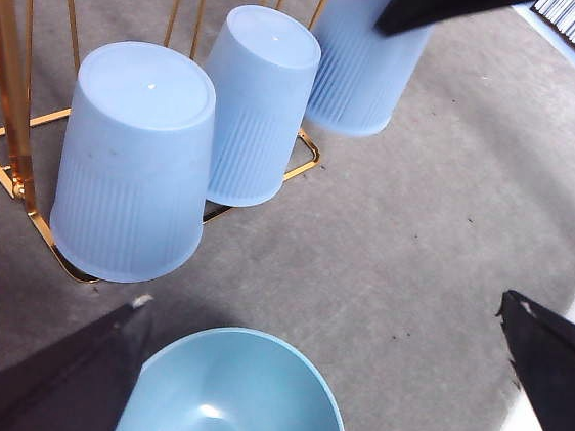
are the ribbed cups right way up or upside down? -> They're upside down, with their closed bases facing up.
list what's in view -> Three light blue ribbed cups, a gold wire rack, a light blue bowl and dark gripper parts on a grey surface.
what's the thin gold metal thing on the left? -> a wire rack
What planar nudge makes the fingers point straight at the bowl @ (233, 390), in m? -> Left by 0.057 m, down by 0.134 m
